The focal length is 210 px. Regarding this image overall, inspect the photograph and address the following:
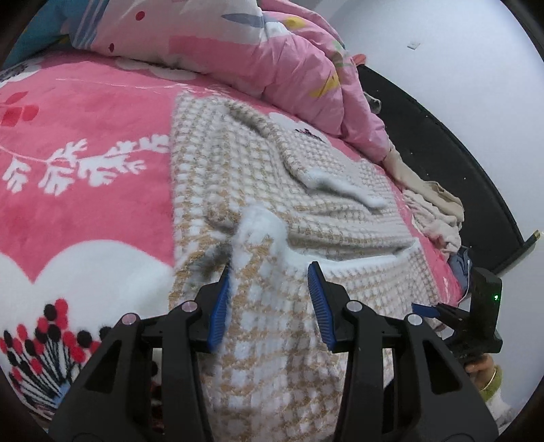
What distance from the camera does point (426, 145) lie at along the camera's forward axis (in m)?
0.826

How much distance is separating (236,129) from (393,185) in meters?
0.650

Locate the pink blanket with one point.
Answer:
[85, 203]

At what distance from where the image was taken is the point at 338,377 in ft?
0.370

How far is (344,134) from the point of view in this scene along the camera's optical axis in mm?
579

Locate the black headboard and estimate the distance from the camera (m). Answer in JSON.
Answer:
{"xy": [442, 163], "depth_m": 0.757}

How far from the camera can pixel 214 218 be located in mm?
129

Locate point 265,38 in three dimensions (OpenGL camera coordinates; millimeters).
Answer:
(-15, 358, -309)

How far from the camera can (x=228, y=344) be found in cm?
8.1

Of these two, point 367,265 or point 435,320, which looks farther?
point 435,320

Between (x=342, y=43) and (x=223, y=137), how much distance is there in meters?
0.667

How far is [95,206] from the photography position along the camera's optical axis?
0.108 meters

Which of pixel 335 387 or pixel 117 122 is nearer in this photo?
pixel 335 387

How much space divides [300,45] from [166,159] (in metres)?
0.433

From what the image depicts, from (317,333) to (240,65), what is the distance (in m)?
0.449

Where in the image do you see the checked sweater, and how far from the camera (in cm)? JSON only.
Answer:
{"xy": [272, 190], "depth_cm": 18.0}

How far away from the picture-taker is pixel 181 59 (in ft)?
1.002

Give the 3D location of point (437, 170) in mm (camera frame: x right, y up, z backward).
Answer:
(805, 224, -777)

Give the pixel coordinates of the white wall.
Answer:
(442,51)

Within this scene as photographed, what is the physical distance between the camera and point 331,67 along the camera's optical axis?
425mm
